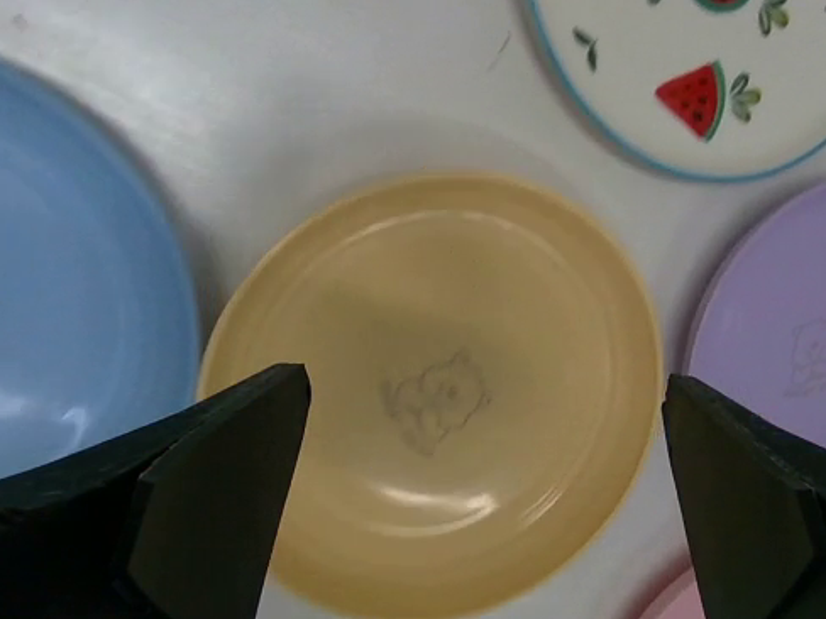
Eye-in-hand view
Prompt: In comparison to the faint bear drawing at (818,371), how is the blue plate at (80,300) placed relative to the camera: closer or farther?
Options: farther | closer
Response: closer

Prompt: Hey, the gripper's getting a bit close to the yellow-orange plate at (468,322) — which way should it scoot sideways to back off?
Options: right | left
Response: right

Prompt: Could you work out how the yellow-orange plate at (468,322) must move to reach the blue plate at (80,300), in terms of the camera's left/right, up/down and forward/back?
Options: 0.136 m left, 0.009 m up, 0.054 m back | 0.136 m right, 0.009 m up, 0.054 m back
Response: 0.136 m left, 0.009 m up, 0.054 m back

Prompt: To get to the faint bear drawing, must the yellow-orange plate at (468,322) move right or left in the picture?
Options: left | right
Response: right

